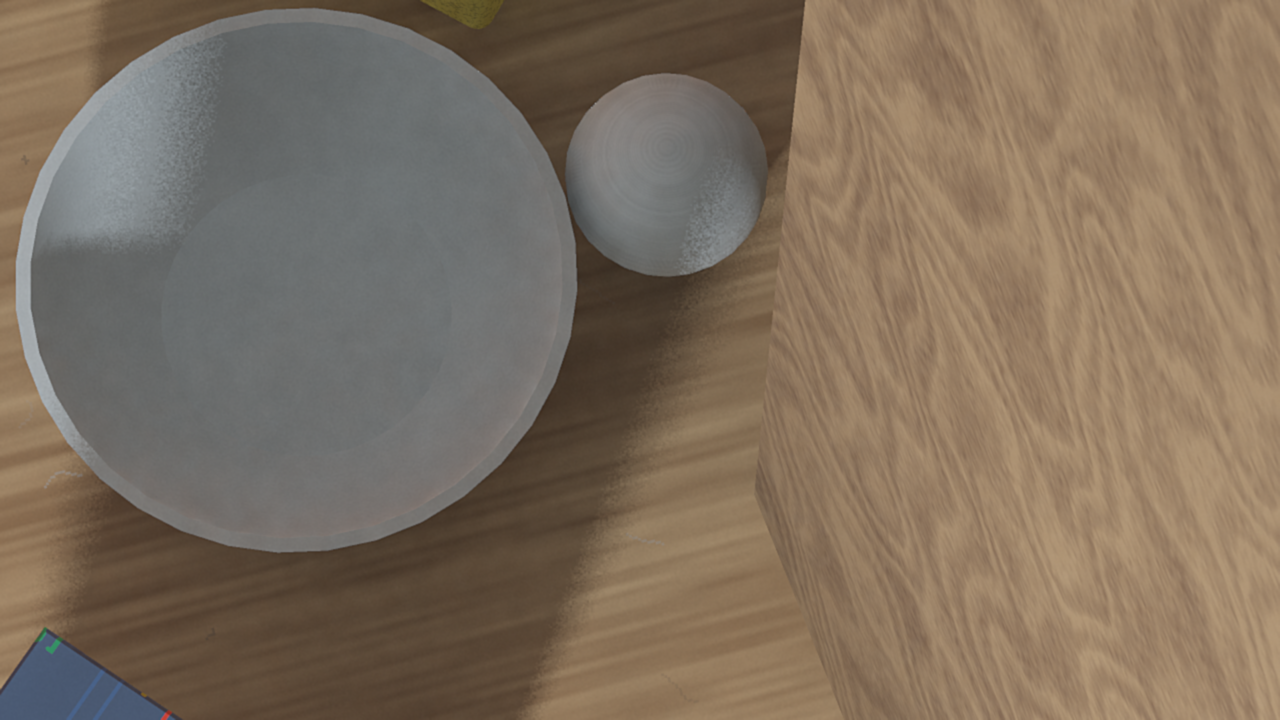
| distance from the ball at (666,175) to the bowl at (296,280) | 8.8 cm |
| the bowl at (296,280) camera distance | 105.7 cm |
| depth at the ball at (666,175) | 102.3 cm |
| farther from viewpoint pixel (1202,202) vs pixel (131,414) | pixel (131,414) |
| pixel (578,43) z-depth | 107.4 cm |
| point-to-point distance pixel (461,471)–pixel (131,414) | 7.3 cm |
